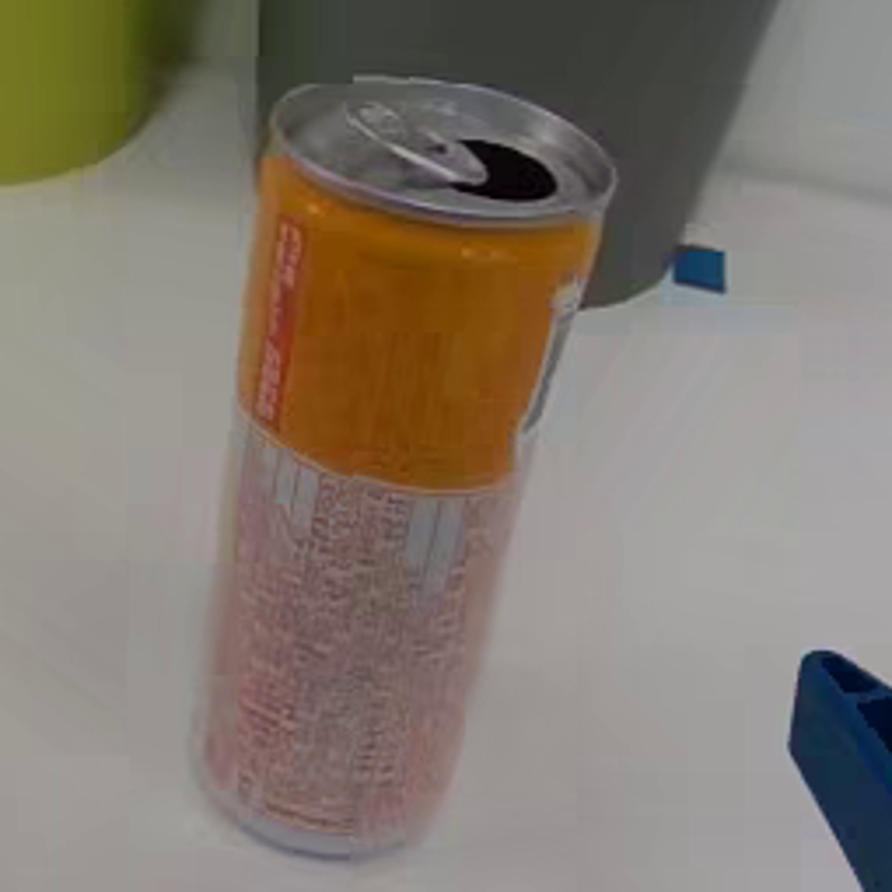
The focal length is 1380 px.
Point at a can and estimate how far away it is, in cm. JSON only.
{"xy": [411, 302], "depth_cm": 19.1}
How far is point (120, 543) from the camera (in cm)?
32.0
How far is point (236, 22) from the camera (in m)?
0.60
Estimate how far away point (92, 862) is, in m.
0.24
